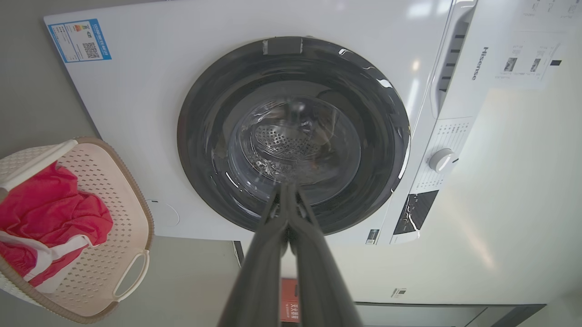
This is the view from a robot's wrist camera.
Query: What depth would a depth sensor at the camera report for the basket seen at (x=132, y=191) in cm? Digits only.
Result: 47.2
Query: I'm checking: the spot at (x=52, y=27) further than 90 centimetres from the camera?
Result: No.
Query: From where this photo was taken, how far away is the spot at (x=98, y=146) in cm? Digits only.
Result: 40.1
